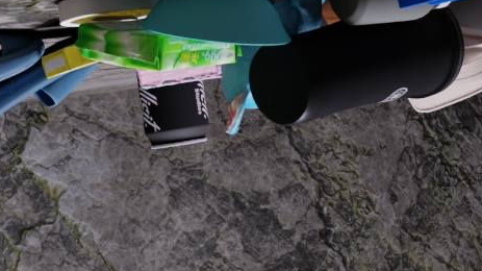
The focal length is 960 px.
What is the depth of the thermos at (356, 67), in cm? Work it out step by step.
Opposite edges: (251, 87), (463, 44)
Actual size parallel to the image plane ≈ 19.8 cm
Size in pixels = √((463 − 251)² + (87 − 44)²) = 216 px
Distance = focal length × actual size ÷ size in pixels = 960 × 19.8 ÷ 216 = 88.0 cm
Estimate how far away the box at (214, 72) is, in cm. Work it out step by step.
Opposite edges: (141, 86), (338, 19)
Actual size parallel to the image plane ≈ 24.0 cm
Size in pixels = √((338 − 141)² + (86 − 19)²) = 208 px
Distance = focal length × actual size ÷ size in pixels = 960 × 24.0 ÷ 208 = 110.8 cm
